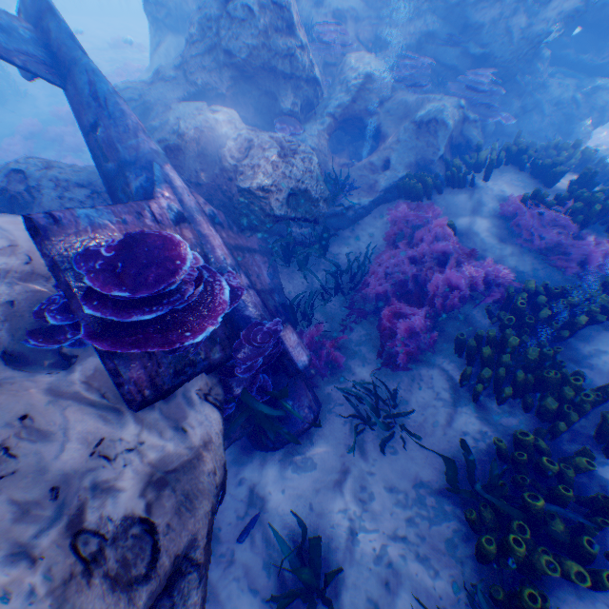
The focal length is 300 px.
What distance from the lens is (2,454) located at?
2402mm

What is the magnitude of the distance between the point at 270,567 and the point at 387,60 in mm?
13459

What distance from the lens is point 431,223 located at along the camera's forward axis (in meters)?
6.85

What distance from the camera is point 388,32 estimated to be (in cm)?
1022

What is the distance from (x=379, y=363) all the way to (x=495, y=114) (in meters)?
9.43

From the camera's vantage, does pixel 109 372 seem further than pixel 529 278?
No

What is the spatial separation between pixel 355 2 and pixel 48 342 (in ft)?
44.7

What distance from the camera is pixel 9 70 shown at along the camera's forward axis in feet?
59.4

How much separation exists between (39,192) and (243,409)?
19.0 ft

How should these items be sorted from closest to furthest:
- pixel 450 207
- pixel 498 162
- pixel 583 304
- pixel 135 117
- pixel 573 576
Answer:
pixel 573 576 → pixel 583 304 → pixel 135 117 → pixel 450 207 → pixel 498 162

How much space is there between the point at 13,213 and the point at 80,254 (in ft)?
14.3

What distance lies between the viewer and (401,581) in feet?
11.6

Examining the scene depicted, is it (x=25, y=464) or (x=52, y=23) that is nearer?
(x=25, y=464)

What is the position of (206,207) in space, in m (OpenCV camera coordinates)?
(-1.93, -1.90, 5.98)

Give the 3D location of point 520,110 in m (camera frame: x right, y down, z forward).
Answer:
(7.76, -6.95, 10.92)

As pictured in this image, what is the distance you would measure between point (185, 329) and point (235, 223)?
365 centimetres

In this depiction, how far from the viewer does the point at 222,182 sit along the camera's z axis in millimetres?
6445

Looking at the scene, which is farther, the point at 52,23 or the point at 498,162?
the point at 498,162

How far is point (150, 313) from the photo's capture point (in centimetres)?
340

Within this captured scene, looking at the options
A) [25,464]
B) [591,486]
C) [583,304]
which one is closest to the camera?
[25,464]

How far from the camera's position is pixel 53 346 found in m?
3.83

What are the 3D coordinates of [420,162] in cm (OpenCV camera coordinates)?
(306, -377, 806)

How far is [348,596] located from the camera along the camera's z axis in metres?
3.60
